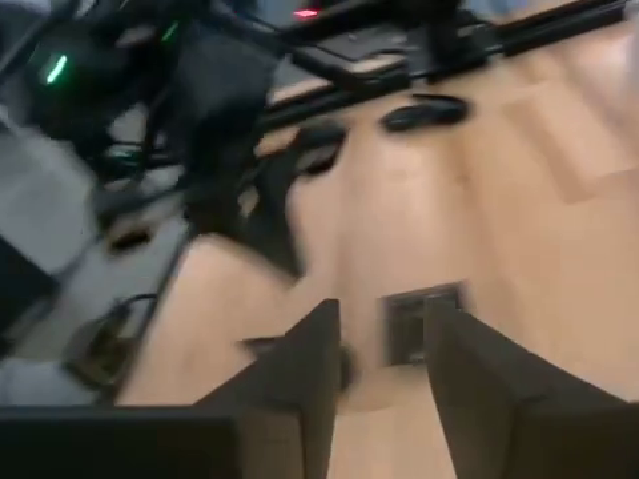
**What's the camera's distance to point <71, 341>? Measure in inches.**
approx. 15 in

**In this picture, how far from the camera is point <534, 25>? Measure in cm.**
approx. 59 cm

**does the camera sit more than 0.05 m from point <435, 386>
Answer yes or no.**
yes

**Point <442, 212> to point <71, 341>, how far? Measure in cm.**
approx. 35 cm

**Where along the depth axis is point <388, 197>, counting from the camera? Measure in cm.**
approx. 45 cm

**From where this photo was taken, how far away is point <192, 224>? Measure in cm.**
approx. 29 cm

